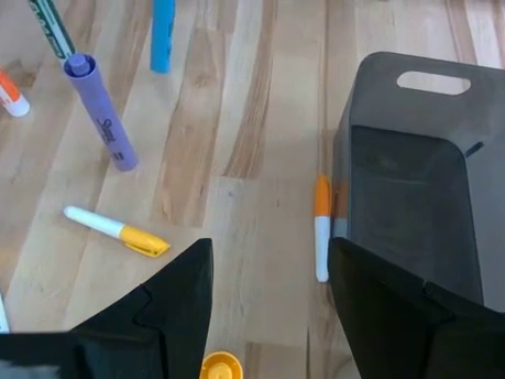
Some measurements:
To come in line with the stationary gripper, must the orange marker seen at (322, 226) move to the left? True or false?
true
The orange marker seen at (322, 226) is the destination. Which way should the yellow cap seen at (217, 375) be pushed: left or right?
right
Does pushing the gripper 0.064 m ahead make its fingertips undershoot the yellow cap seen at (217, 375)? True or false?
true
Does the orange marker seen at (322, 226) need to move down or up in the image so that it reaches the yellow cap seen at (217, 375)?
down
